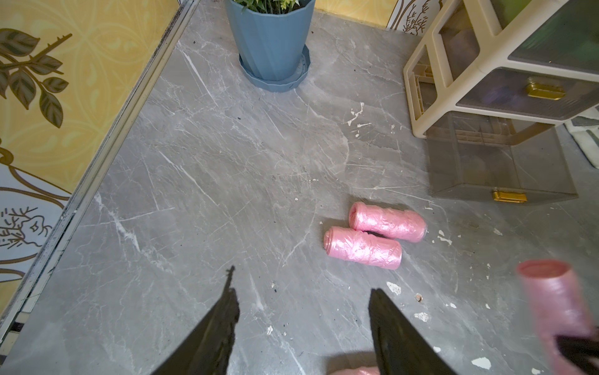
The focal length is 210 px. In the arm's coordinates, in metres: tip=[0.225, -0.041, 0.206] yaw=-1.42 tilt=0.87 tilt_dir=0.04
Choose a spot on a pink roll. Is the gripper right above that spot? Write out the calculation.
Pink roll: at (352, 245)
Going straight down, the gripper lands at: (281, 283)
Gap right in the picture ≈ 0.090 m
Gap up in the picture ≈ 0.043 m
Picture right, in the arm's axes = (cos(yaw), sin(yaw)) = (cos(-1.42), sin(-1.42)) = (0.150, -0.989)
Picture up, in the arm's axes = (-sin(yaw), cos(yaw)) = (0.989, 0.150)
Move = gap right × picture right + gap up × picture up = 0.090 × (0.150, -0.989) + 0.043 × (0.989, 0.150) = (0.056, -0.083) m
New position = tip + move = (0.225, -0.041) + (0.056, -0.083) = (0.281, -0.124) m
Length of the move = √(0.056² + (-0.083)²) = 0.100 m
Lined up (within 0.02 m)? 0.100 ≥ 0.02, so no
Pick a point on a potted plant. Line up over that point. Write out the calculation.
Potted plant: at (269, 24)
Going straight down, the gripper lands at: (281, 283)
Gap right in the picture ≈ -0.031 m
Gap up in the picture ≈ 0.293 m
Picture right, in the arm's axes = (cos(yaw), sin(yaw)) = (cos(-1.42), sin(-1.42)) = (0.150, -0.989)
Picture up, in the arm's axes = (-sin(yaw), cos(yaw)) = (0.989, 0.150)
Move = gap right × picture right + gap up × picture up = -0.031 × (0.150, -0.989) + 0.293 × (0.989, 0.150) = (0.285, 0.075) m
New position = tip + move = (0.225, -0.041) + (0.285, 0.075) = (0.510, 0.034) m
Length of the move = √(0.285² + 0.075²) = 0.295 m
Lined up before moving (within 0.02 m)? 0.295 ≥ 0.02, so no
